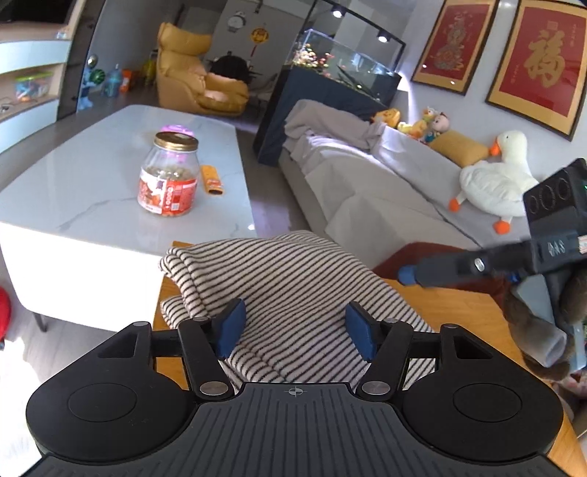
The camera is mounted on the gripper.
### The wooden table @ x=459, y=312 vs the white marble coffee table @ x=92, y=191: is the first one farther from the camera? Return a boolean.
False

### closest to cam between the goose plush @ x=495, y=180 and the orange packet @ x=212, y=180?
The orange packet.

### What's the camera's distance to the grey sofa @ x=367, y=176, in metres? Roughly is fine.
Around 1.22 metres.

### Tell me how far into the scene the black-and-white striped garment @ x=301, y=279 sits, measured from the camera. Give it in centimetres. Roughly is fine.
Around 17 centimetres.

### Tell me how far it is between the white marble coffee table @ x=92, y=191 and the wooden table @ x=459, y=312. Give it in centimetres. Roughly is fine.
Around 71 centimetres.

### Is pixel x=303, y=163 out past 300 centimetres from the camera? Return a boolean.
False

